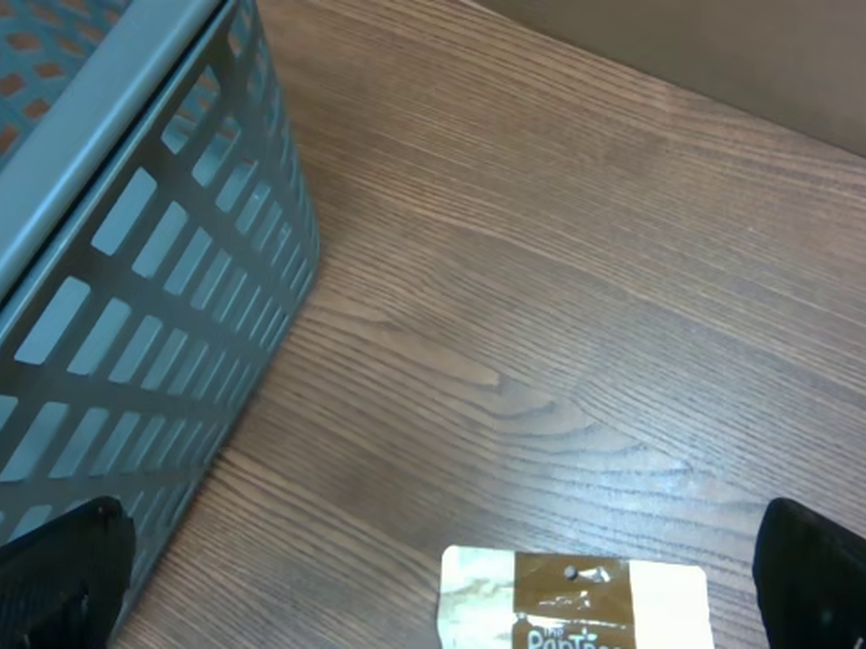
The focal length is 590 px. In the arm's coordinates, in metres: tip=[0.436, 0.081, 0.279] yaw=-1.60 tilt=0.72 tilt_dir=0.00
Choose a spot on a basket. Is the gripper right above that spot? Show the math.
Basket: pixel (76, 271)
Where the gripper would land: (445, 498)
Offset right in the image ~ -0.094 m
Offset up in the image ~ 0.059 m
Image right, in the arm's axes = (cos(yaw), sin(yaw)) = (cos(-1.60), sin(-1.60)) = (-0.029, -1.000)
Image up, in the arm's axes = (-sin(yaw), cos(yaw)) = (1.000, -0.029)
Move = offset right * image right + offset up * image up = -0.094 * (-0.029, -1.000) + 0.059 * (1.000, -0.029) = (0.062, 0.092) m
Target = tip + move = (0.436, 0.081) + (0.062, 0.092) = (0.498, 0.173) m
Length of the move = sqrt(0.062**2 + 0.092**2) = 0.111 m
Lined up (within 0.02 m)? 0.111 >= 0.02, so no
